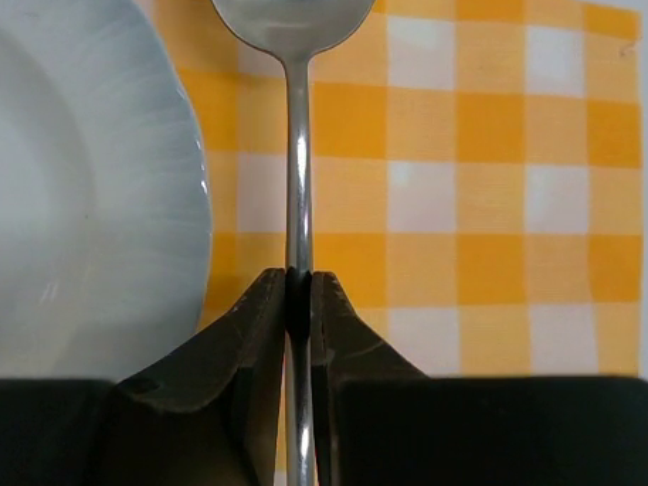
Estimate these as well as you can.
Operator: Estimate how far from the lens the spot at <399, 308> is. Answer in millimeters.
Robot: Depth: 190 millimeters.
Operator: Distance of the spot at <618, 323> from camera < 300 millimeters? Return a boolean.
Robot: true
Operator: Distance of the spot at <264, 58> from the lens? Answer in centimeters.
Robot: 17.5 centimeters from the camera.
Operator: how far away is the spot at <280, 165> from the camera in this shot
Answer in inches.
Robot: Maybe 7.0 inches.
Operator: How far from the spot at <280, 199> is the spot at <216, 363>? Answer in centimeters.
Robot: Around 10.1 centimeters.
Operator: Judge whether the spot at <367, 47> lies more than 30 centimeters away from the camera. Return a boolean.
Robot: false
